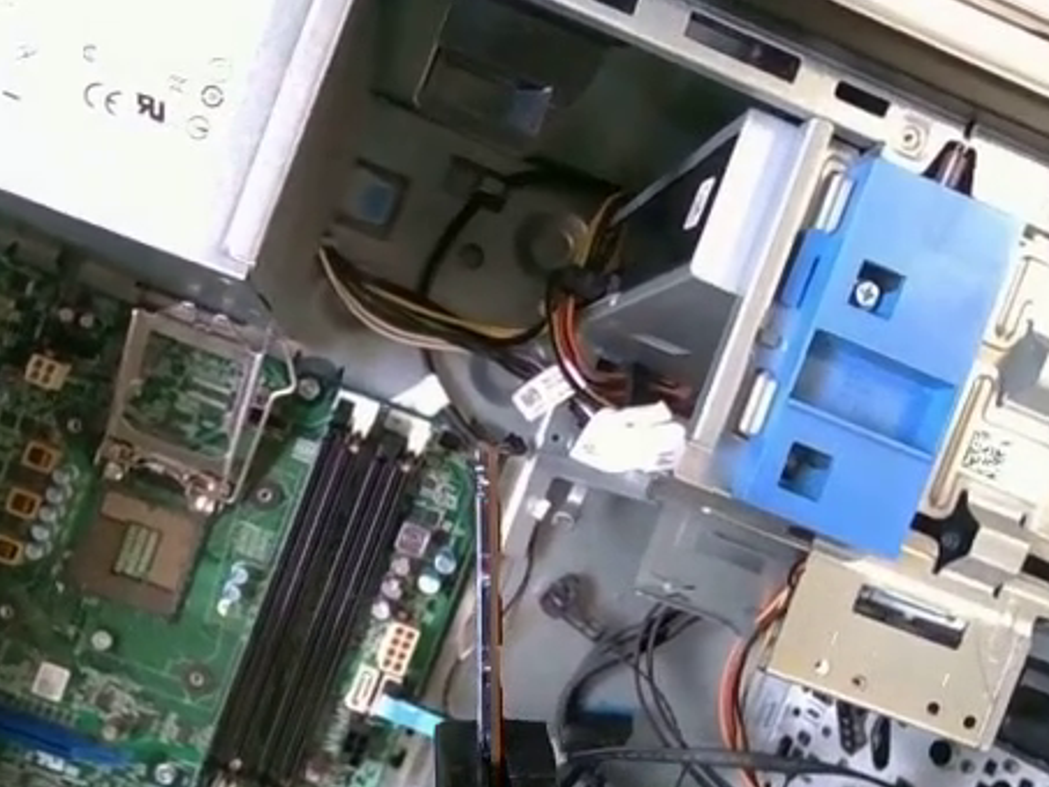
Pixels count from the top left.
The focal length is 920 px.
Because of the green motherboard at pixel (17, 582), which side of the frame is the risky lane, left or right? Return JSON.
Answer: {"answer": "left"}
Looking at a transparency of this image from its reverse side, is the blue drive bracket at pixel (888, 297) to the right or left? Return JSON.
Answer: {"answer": "left"}
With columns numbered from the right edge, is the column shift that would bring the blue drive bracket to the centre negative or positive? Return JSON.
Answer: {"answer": "positive"}
